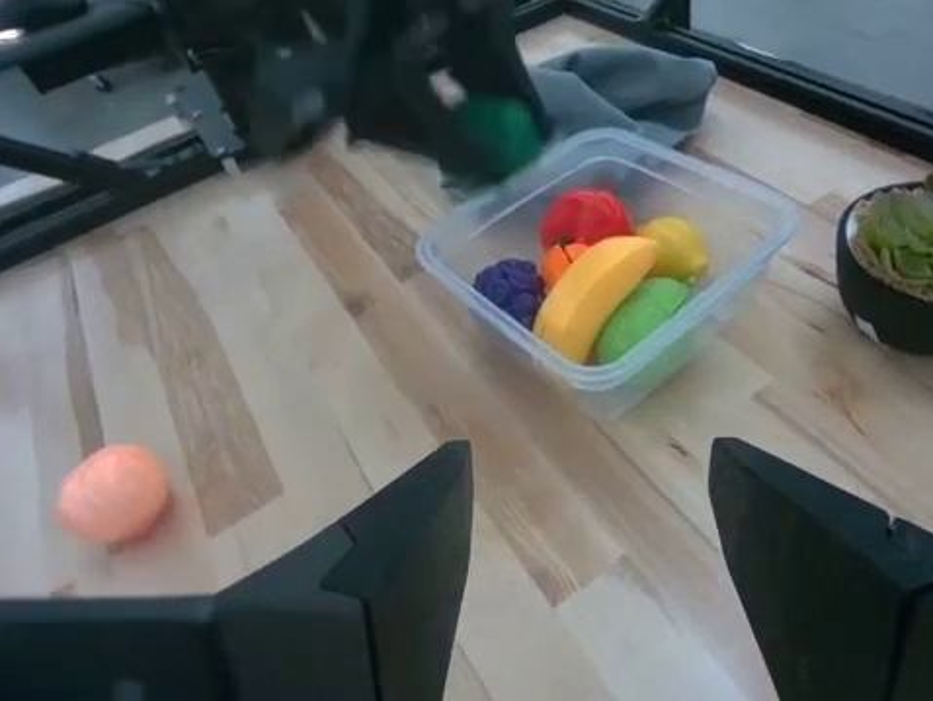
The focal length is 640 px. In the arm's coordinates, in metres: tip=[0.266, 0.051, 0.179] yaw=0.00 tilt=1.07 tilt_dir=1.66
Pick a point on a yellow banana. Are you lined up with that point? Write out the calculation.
Yellow banana: pixel (590, 288)
Spot straight below the gripper: below the picture
Error right in the picture ≈ -0.002 m
Error up in the picture ≈ 0.186 m
Picture right, in the arm's axes = (cos(yaw), sin(yaw)) = (cos(0.00), sin(0.00)) = (1.000, 0.000)
Picture up, in the arm's axes = (-sin(yaw), cos(yaw)) = (0.000, 1.000)
Move = error right * picture right + error up * picture up = -0.002 * (1.000, 0.000) + 0.186 * (0.000, 1.000) = (-0.002, 0.186) m
Goal = tip + move = (0.266, 0.051) + (-0.002, 0.186) = (0.264, 0.237) m
Length of the move = sqrt((-0.002)^2 + 0.186^2) = 0.186 m
Lined up (within 0.02 m)? 0.186 >= 0.02, so no
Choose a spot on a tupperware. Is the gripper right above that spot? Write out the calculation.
Tupperware: pixel (727, 243)
Spot straight below the gripper: below the picture
Error right in the picture ≈ 0.083 m
Error up in the picture ≈ 0.249 m
Picture right, in the arm's axes = (cos(yaw), sin(yaw)) = (cos(0.00), sin(0.00)) = (1.000, 0.000)
Picture up, in the arm's axes = (-sin(yaw), cos(yaw)) = (0.000, 1.000)
Move = error right * picture right + error up * picture up = 0.083 * (1.000, 0.000) + 0.249 * (0.000, 1.000) = (0.083, 0.249) m
Goal = tip + move = (0.266, 0.051) + (0.083, 0.249) = (0.349, 0.300) m
Length of the move = sqrt(0.083^2 + 0.249^2) = 0.262 m
Lined up (within 0.02 m)? 0.262 >= 0.02, so no
